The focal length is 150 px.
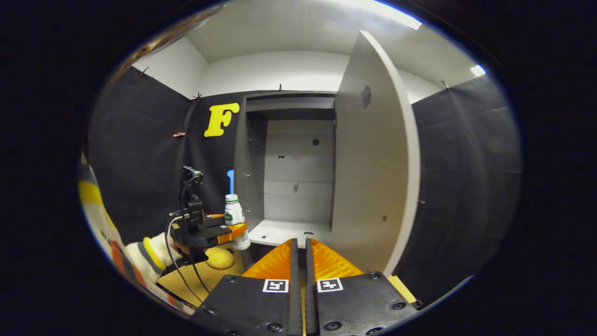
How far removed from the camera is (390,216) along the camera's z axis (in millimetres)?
133

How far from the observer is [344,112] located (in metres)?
0.353

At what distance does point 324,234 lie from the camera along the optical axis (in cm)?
59.3

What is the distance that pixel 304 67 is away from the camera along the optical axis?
1.038 metres

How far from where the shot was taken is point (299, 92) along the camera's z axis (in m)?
0.496

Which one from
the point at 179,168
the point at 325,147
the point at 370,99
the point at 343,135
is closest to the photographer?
the point at 370,99

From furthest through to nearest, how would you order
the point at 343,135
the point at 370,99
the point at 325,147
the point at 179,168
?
the point at 179,168 → the point at 325,147 → the point at 343,135 → the point at 370,99

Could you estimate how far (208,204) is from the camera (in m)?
0.954

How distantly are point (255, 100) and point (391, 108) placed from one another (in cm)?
52.8

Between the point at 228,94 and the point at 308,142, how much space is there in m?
0.862

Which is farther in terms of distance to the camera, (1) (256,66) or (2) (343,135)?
(1) (256,66)

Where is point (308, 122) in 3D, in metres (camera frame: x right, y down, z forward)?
(0.050, -0.304, 0.784)

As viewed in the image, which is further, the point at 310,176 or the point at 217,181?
the point at 217,181

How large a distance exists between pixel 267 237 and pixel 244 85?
1300 millimetres

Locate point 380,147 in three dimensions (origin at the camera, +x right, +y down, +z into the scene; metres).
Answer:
(0.102, -0.034, 0.167)

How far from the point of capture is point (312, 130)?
30.76 inches

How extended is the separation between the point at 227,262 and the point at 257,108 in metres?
0.855

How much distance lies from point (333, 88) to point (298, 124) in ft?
1.967

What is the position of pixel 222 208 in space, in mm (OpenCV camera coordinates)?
(-559, 302, 962)

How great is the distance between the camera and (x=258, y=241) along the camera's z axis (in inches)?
19.41

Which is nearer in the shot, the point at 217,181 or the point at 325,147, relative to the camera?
the point at 325,147

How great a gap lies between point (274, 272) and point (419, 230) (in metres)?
1.141

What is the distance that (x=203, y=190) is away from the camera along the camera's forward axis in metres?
0.955
